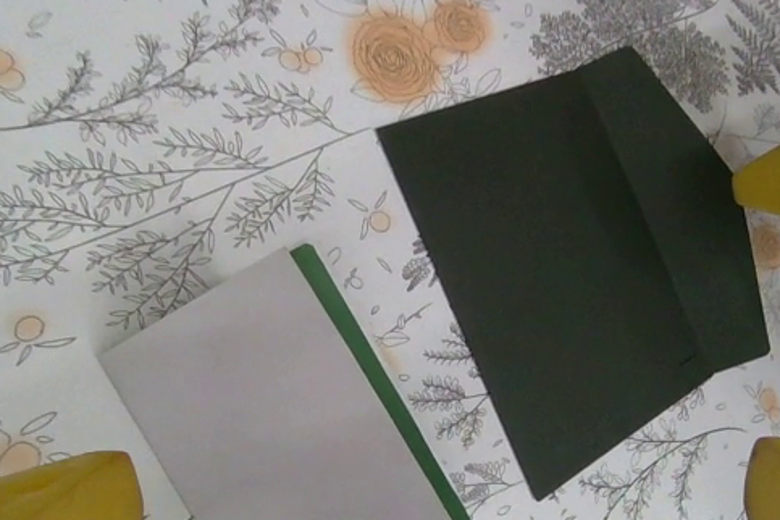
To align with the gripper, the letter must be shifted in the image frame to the right.
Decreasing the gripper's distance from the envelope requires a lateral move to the right.
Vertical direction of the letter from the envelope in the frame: down
